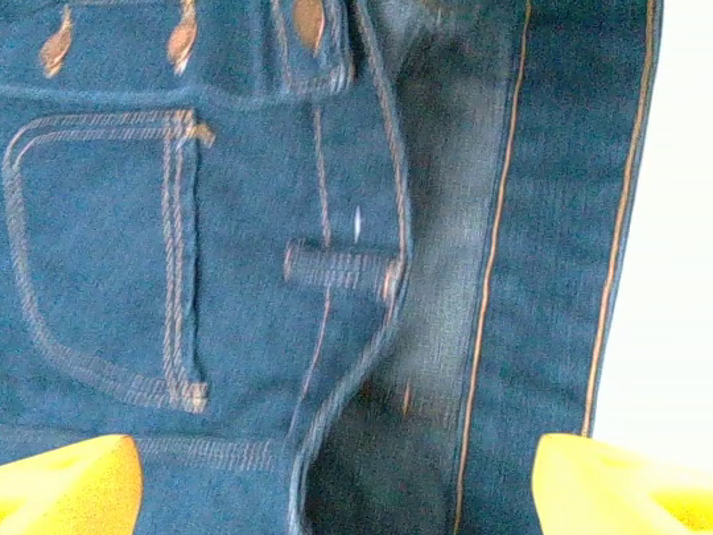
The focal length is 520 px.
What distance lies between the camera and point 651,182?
15.9cm

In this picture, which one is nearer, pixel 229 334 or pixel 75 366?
pixel 229 334

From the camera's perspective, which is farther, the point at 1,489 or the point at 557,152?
the point at 557,152

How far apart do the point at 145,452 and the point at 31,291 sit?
0.120 metres

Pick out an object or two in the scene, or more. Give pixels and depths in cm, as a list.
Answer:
- back pocket [111,260]: 25.7 cm

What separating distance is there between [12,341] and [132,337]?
10.4 cm

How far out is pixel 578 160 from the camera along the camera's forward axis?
0.531 feet

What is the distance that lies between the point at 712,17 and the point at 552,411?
0.409 ft

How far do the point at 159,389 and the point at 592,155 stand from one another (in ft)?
0.688

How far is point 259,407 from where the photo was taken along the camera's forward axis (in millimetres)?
215

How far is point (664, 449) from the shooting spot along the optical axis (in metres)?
0.160

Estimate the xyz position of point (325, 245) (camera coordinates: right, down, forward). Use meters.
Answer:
(-0.012, -0.008, 0.195)

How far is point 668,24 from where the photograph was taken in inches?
6.08

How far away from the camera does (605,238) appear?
6.37 inches

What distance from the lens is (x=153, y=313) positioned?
245 millimetres

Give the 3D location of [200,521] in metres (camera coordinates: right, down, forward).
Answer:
(-0.071, 0.115, 0.231)

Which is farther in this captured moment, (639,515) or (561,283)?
(561,283)

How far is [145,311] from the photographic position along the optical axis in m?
0.247
